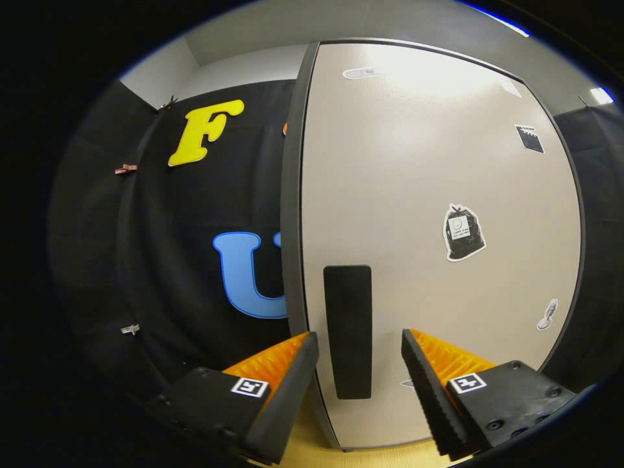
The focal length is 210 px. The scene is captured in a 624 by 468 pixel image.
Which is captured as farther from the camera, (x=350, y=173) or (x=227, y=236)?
(x=227, y=236)

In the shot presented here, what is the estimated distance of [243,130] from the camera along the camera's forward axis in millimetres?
602

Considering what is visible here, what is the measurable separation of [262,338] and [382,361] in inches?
21.09

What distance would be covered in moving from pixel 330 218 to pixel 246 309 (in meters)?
0.537

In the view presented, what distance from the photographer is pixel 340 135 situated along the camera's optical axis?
0.153 metres

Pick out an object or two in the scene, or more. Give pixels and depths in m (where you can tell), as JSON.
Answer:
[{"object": "shoe cabinet door", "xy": [431, 214], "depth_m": 0.142}, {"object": "black vertical handle", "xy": [347, 329]}, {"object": "black bag-shaped sticker", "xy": [463, 233], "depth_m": 0.138}]

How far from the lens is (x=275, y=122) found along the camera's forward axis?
0.607m

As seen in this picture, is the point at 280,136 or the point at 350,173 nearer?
the point at 350,173

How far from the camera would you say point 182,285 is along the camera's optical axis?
57.8 cm

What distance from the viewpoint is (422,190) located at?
144mm

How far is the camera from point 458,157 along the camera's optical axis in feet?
0.454

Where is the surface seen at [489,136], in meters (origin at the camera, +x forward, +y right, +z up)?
(0.132, 0.164, 0.117)

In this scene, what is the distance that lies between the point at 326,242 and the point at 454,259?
0.334 feet

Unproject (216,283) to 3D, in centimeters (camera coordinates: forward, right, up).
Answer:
(58.2, -29.6, -16.1)

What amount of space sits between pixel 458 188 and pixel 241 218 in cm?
55.2

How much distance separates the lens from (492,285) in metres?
0.132

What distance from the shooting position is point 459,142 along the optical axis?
13.8cm
